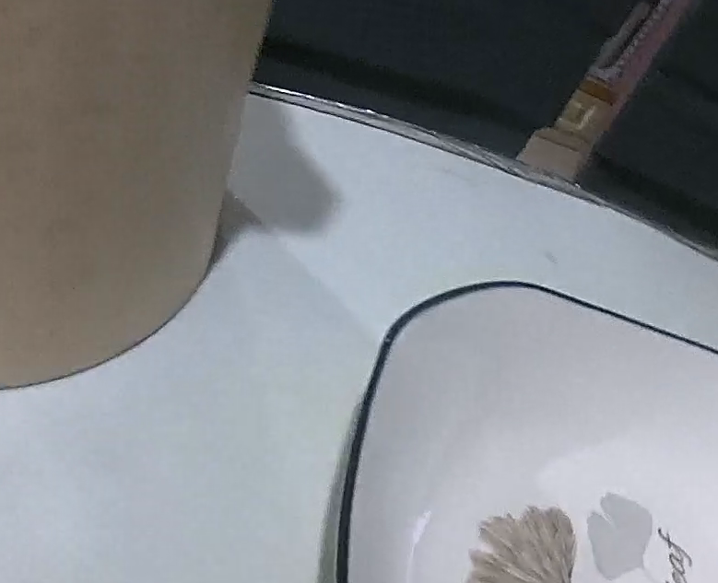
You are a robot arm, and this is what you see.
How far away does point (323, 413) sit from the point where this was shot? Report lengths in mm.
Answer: 211
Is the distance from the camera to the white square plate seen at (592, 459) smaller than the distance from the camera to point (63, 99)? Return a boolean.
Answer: false
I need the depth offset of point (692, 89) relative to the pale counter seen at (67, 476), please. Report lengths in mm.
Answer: 470
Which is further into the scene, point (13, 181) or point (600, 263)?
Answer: point (600, 263)
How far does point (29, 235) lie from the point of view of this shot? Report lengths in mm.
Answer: 151
